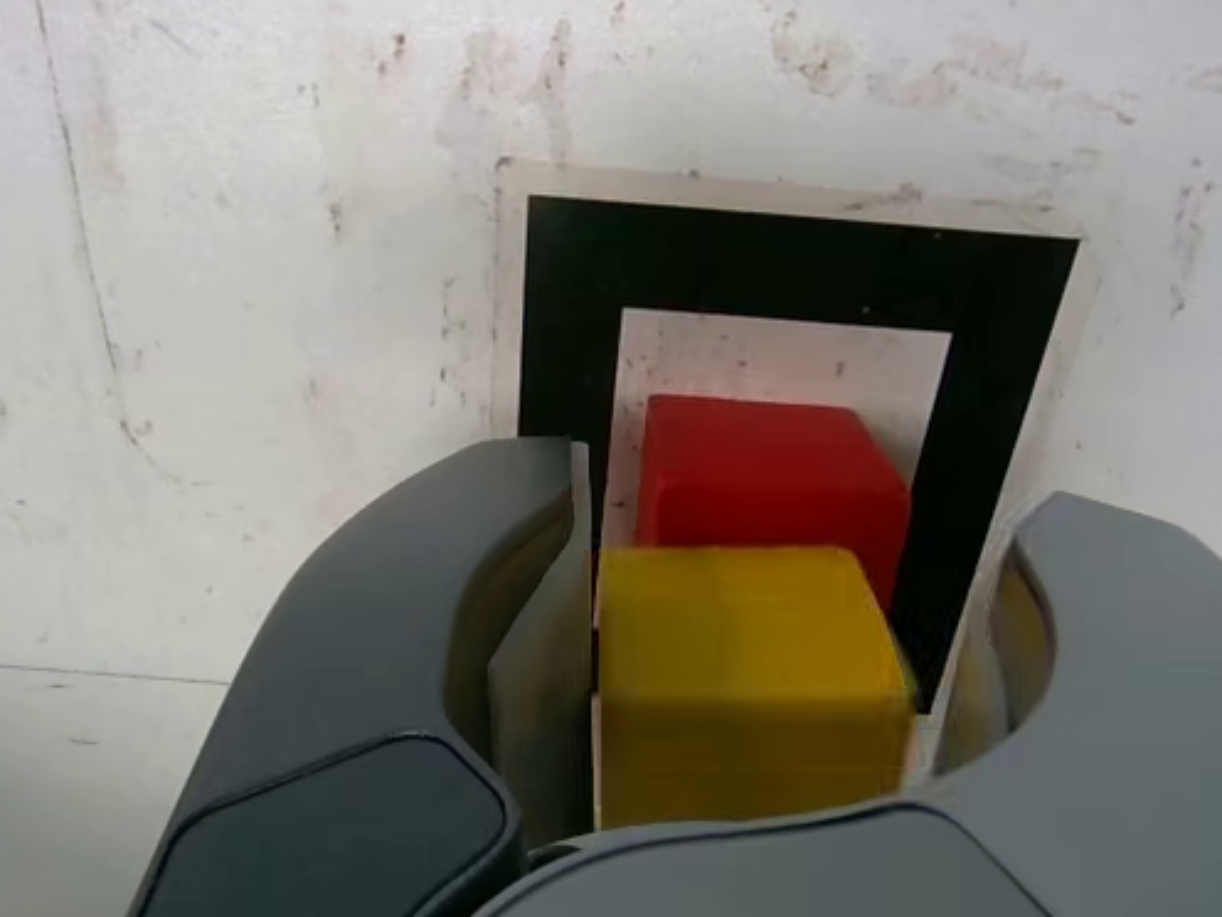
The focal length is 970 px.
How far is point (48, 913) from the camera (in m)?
0.264
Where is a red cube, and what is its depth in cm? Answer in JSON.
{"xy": [740, 472], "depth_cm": 15.3}
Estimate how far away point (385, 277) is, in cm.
17.4
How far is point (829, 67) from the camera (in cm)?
15.5
